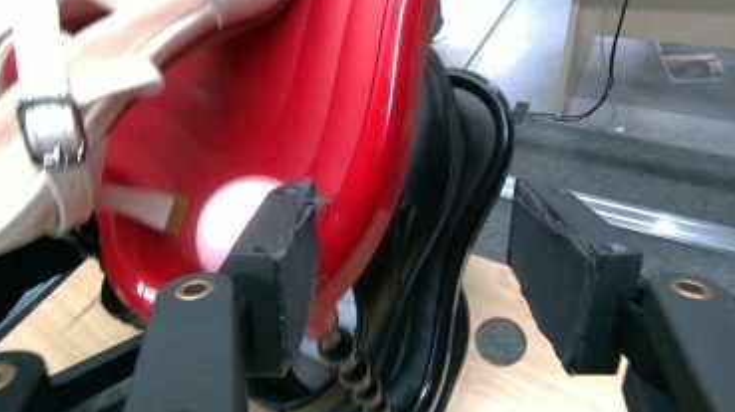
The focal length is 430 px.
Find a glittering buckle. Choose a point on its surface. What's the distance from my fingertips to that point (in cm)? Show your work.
Where the fingertips would meet: at (413, 214), depth ≈ 11.2 cm
Glittering buckle: at (50, 116), depth ≈ 10.9 cm
Ahead = object depth - fingertip depth = 10.9 - 11.2 = -0.3 cm
Right of the fingertips ≈ -9.2 cm
Down from the fingertips ≈ -2.5 cm
Total distance = √(ahead² + right² + down²) = √((-0.3)² + (-9.2)² + (-2.5)²) = 9.5 cm
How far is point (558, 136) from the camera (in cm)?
150.1
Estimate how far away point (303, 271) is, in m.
0.084
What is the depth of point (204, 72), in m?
0.191
